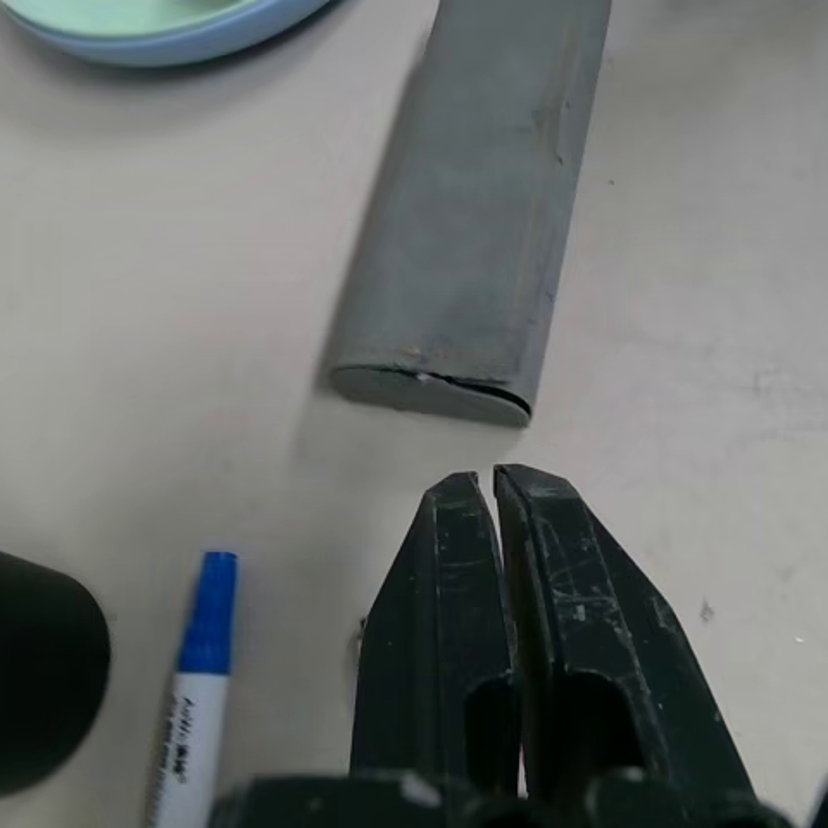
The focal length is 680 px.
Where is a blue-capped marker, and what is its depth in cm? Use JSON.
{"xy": [181, 794], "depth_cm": 15.1}
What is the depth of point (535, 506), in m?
0.081
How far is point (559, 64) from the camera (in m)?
0.207
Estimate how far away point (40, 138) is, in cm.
26.8
